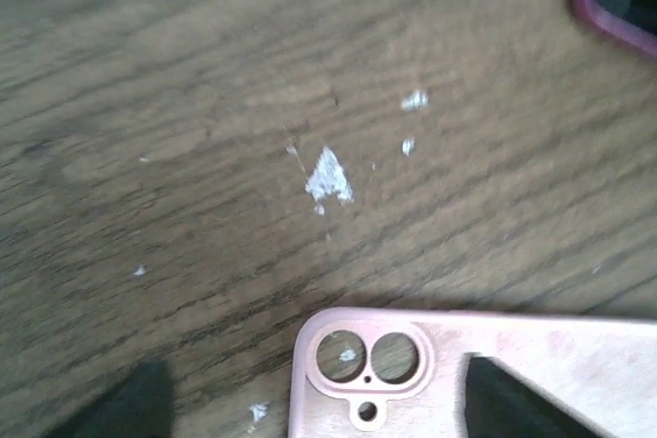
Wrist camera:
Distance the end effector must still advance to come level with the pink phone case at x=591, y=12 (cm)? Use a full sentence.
Along where the gripper points, the separation between its tips and the pink phone case at x=591, y=12 is 12 cm.

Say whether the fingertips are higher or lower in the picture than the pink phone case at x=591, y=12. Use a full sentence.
The fingertips are lower in the picture.

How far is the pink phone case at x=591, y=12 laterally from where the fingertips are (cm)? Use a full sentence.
Lining my fingers up with the pink phone case at x=591, y=12 takes a sideways move of 11 cm to the right.

